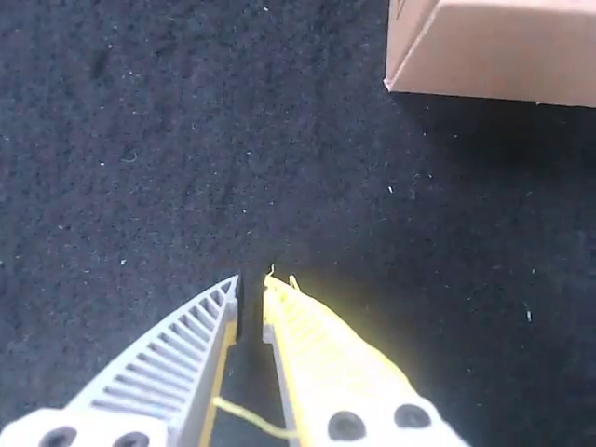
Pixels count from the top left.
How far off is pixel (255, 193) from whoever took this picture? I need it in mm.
150 mm.
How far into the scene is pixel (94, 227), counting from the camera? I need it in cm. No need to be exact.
16 cm.
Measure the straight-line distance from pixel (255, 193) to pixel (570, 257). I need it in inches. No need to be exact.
5 in.
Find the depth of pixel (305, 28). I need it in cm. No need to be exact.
17 cm.
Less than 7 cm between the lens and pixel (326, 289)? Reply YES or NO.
NO.
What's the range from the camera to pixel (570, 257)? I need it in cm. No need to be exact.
15 cm.
